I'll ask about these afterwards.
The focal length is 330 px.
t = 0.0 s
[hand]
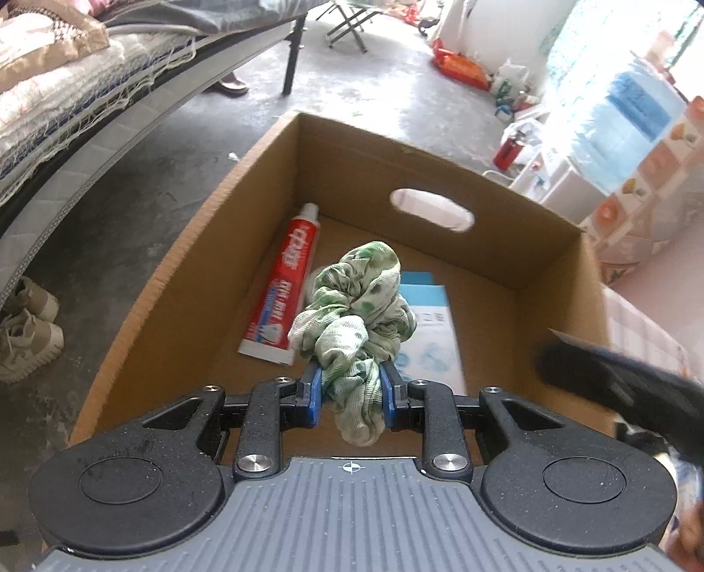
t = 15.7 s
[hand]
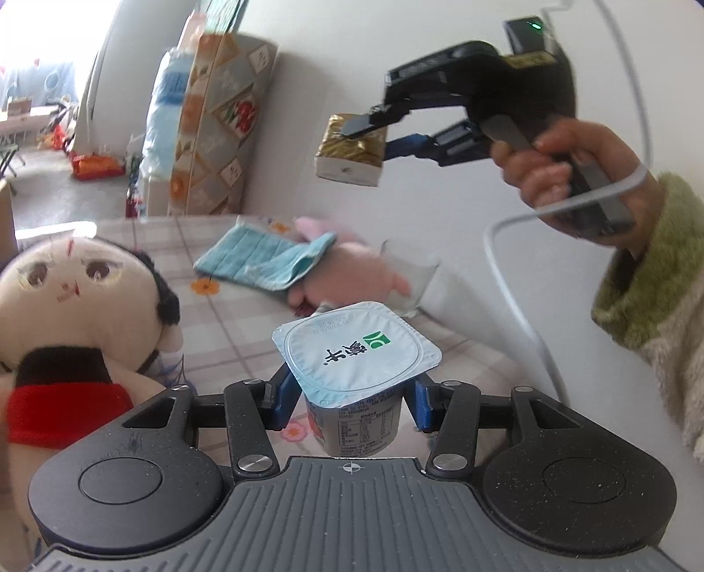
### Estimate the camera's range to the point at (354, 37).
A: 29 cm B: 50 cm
B

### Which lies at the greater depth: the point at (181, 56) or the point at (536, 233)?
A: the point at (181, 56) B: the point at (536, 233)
A

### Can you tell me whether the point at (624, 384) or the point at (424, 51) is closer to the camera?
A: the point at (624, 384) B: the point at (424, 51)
A

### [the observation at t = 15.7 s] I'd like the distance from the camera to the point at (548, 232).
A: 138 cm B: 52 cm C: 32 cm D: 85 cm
C

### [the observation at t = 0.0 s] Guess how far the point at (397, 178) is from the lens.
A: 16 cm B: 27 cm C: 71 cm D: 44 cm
B

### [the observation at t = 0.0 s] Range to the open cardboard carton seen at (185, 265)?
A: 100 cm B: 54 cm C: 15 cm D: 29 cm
C

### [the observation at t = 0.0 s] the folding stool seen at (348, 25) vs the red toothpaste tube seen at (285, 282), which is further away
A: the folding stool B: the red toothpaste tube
A

